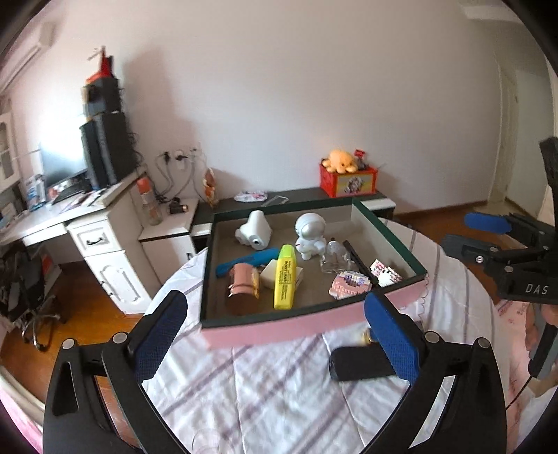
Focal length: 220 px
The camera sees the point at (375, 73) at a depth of 102.2cm.
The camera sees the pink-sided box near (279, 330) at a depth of 20.9cm.
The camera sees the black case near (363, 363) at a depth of 17.9cm.
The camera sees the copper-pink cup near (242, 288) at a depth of 24.0cm.
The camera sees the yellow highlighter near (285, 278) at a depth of 26.1cm.
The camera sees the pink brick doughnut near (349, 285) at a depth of 25.2cm.
